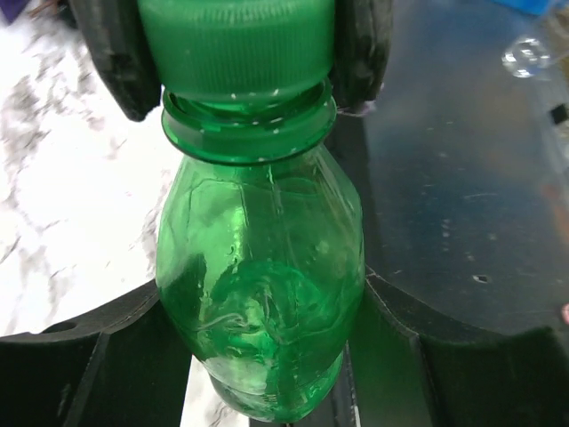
Compute the depth of the spot at 542,309 in camera coordinates. Use a full sentence. Answer: By my estimate, the spot at 542,309 is 44.4cm from the camera.
Is the camera closer to the spot at 3,285 than to the spot at 336,313? (Y/N) Answer: N
depth from camera for the spot at 240,235
Use a full sentence. Answer: From the lens, the spot at 240,235 is about 7.8cm away.
